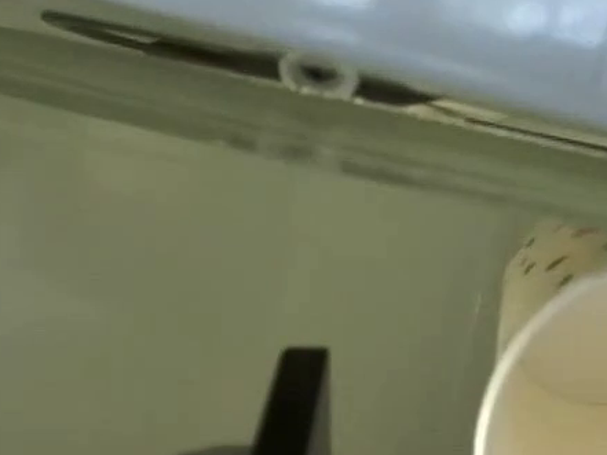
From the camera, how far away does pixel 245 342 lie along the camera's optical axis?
41.2cm

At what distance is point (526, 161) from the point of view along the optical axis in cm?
15.1

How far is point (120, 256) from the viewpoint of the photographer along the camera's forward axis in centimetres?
39.0

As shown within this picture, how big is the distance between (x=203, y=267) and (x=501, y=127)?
0.264 meters

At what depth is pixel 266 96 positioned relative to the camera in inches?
5.88

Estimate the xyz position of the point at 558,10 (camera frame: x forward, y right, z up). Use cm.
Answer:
(11.6, 3.0, 2.5)

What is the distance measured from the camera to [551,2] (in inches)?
4.57

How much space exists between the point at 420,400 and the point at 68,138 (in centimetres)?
18.6

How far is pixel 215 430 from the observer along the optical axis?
0.419 m

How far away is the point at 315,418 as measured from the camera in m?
0.133

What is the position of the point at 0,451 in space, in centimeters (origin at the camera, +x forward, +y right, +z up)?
(39.8, -11.5, -8.6)

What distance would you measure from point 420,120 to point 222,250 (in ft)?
0.844

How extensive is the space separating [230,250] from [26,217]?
76 mm

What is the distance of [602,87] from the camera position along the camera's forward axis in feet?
0.397

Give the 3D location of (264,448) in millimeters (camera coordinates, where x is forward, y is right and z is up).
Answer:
(124, -5, -27)

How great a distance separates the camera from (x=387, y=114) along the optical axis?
0.147 meters

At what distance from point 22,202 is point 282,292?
0.343 ft
